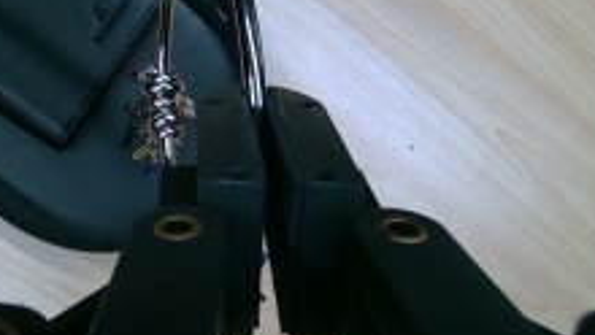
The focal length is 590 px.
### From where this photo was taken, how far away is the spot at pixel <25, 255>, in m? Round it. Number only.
0.29

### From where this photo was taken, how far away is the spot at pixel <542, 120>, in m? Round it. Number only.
0.36

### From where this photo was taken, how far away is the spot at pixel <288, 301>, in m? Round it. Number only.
0.09

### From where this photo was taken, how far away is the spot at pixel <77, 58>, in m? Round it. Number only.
0.28

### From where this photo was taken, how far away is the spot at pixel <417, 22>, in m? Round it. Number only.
0.34

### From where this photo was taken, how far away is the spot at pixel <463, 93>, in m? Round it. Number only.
0.35

